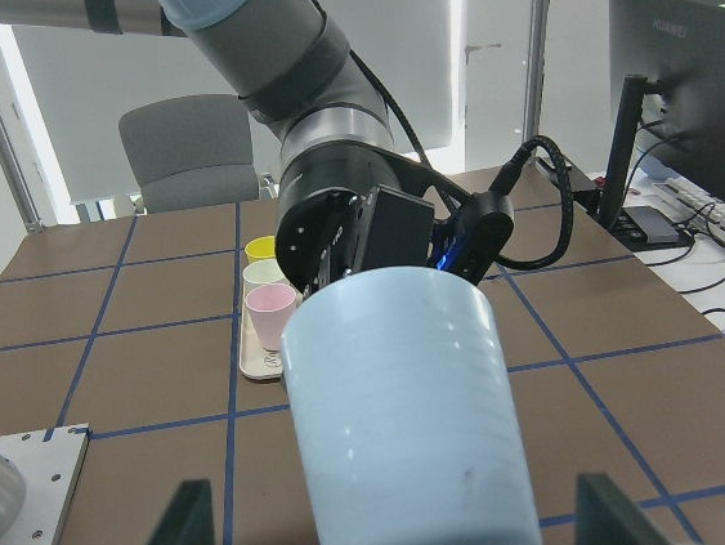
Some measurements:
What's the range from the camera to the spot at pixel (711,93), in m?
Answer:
About 1.018 m.
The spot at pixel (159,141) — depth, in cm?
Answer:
About 197.6 cm.
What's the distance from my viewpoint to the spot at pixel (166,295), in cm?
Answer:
About 108.3 cm.
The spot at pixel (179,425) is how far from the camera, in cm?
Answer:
About 80.2 cm.
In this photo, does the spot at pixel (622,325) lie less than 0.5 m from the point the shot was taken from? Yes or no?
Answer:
No.
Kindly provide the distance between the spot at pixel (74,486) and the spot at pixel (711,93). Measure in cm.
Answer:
About 113.3 cm.
